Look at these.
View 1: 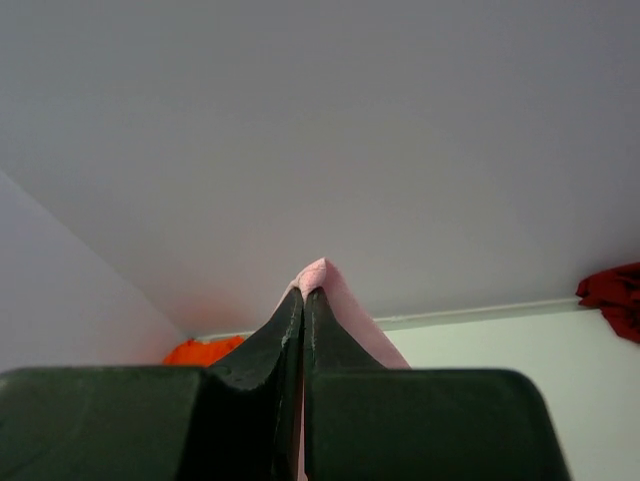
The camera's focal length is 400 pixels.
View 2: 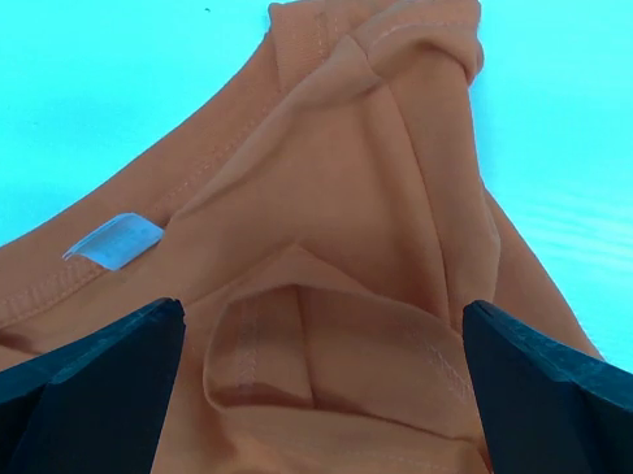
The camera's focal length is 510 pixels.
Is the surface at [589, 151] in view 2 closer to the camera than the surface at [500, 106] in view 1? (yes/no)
yes

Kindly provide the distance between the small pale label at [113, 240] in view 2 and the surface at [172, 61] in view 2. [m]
0.069

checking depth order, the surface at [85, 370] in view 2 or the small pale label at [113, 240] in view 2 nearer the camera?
surface at [85, 370] in view 2

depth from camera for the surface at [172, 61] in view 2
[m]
0.190

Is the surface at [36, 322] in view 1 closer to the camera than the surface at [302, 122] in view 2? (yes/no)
no

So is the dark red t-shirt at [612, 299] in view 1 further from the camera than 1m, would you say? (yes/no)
no

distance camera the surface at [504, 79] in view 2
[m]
0.174

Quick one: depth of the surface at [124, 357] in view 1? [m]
0.964

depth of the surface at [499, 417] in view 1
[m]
0.031

